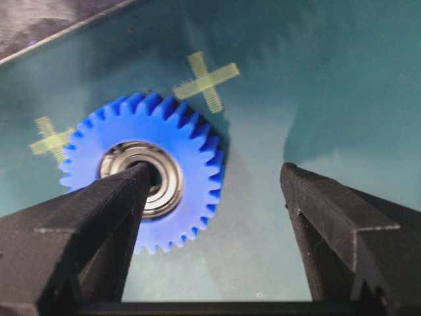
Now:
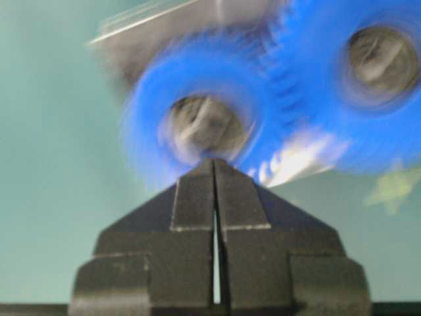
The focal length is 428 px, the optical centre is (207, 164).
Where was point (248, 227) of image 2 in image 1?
moved
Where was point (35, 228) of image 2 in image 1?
out of view
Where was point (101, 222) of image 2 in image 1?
out of view
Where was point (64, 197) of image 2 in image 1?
out of view
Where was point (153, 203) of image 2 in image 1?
on the gripper
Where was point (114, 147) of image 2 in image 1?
out of view
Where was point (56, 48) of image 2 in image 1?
out of view
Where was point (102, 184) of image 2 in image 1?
out of view
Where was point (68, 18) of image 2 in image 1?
out of view
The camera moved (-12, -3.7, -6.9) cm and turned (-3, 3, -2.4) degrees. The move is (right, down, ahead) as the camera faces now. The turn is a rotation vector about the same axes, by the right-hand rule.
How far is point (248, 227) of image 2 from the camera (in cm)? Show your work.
Same point in image 1: it moved, so can't triangulate
Depth ≈ 9.2 cm
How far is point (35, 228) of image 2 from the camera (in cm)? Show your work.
Same point in image 1: out of view, so can't triangulate
Depth ≈ 26.9 cm
